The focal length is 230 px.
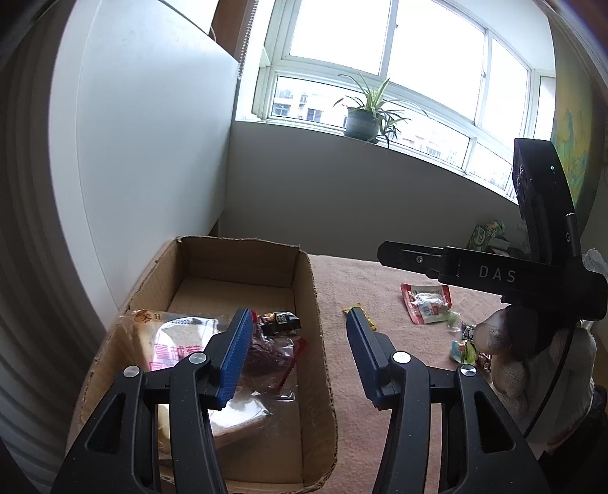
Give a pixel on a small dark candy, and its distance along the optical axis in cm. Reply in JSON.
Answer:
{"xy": [281, 319], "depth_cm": 19.0}

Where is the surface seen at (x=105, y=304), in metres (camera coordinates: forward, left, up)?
(0.192, 0.219, -0.059)

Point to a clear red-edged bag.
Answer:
(274, 353)

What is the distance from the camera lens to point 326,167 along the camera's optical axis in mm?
749

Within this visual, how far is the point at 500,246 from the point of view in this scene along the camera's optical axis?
0.813 meters

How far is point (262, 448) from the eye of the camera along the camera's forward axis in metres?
0.135

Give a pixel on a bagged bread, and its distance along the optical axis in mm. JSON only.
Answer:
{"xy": [171, 342], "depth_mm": 145}

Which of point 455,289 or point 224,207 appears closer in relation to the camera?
point 455,289

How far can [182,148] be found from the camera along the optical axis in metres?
0.370

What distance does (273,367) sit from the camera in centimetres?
16.0

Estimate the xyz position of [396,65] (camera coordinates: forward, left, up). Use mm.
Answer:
(1102, -656, 1264)

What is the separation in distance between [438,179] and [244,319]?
93.1cm

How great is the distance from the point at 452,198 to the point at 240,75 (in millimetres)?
926

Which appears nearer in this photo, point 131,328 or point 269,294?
point 131,328

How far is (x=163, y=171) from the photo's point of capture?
32.1 centimetres

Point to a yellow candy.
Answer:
[371,325]

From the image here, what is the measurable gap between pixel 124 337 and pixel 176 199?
0.314 meters

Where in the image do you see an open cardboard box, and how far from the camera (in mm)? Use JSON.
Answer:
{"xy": [312, 305], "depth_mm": 222}

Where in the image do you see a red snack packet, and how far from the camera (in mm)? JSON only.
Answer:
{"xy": [426, 302], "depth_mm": 324}

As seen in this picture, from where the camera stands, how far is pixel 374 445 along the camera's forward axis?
148 mm

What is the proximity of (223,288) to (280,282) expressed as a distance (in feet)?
0.249

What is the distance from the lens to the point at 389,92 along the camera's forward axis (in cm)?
119.5

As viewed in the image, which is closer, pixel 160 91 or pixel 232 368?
pixel 232 368
